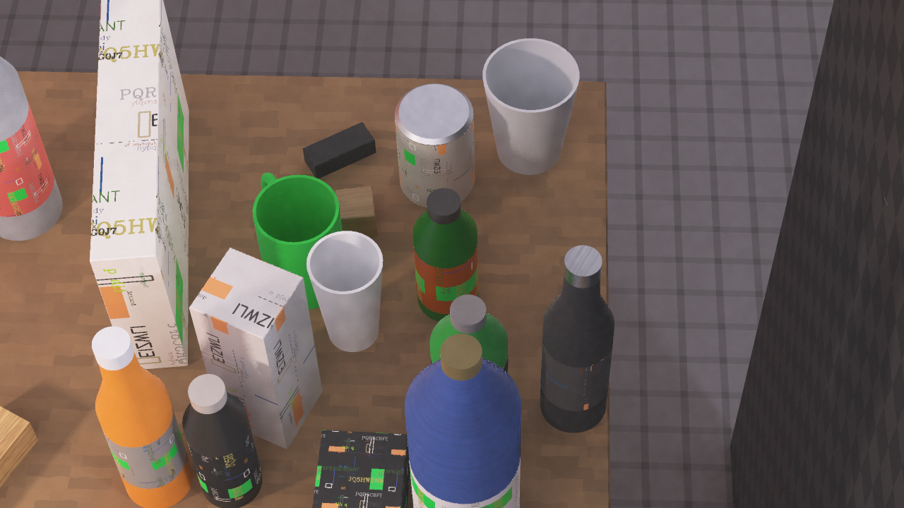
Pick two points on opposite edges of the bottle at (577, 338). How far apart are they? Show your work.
Real span: about 5.8 cm
Endpoints: (542, 337), (612, 340)
Span in pixels = sqrt((612 - 542)^2 + (340 - 337)^2) = 70 px
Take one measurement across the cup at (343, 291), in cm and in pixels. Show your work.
Real span: about 5.9 cm
Endpoints: (314, 291), (381, 291)
Span in pixels = 381 - 314 = 67 px
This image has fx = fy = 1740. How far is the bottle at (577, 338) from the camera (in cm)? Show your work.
Depth = focal length * real span / span in pixels = 1740 * 5.8 / 70 = 144.2 cm
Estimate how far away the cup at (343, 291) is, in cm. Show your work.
Depth = focal length * real span / span in pixels = 1740 * 5.9 / 67 = 153.2 cm
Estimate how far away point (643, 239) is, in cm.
264.3
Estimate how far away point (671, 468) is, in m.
2.42
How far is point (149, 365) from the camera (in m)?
1.59
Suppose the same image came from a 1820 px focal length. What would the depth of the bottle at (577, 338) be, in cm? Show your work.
Depth = focal length * real span / span in pixels = 1820 * 5.8 / 70 = 150.8 cm
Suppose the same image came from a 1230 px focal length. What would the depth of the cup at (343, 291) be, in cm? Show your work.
Depth = focal length * real span / span in pixels = 1230 * 5.9 / 67 = 108.3 cm
